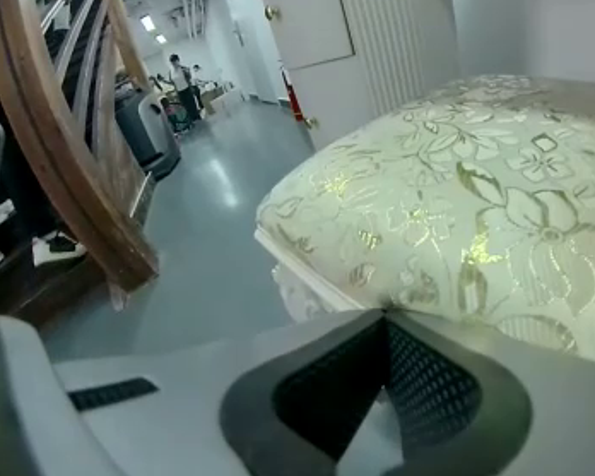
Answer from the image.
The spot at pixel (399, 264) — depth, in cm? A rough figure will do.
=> 12 centimetres
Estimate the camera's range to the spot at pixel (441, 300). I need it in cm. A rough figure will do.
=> 11 centimetres
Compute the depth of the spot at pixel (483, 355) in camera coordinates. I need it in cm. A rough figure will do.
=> 7 centimetres
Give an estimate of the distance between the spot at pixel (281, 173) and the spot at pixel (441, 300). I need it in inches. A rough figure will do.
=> 51 inches
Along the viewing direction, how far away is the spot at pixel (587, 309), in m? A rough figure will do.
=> 0.07 metres
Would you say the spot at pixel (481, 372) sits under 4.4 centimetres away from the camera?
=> no
